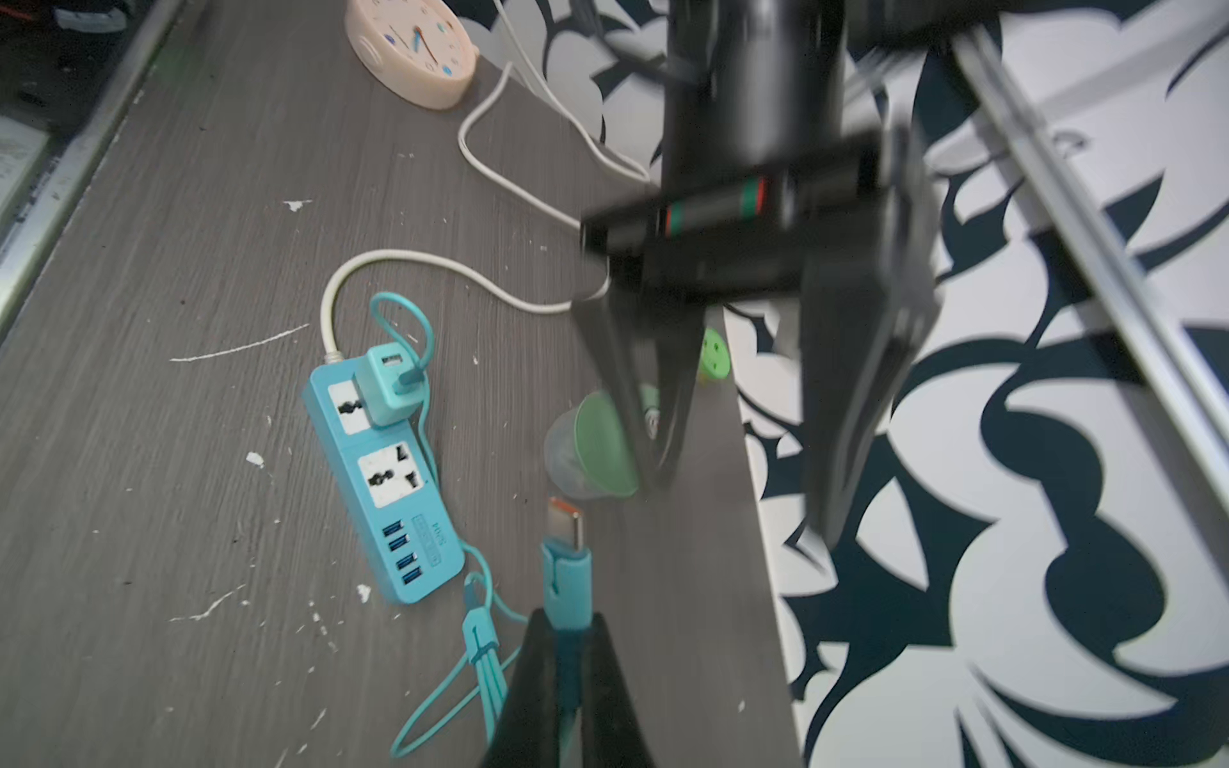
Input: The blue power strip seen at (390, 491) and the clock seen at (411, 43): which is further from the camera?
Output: The clock
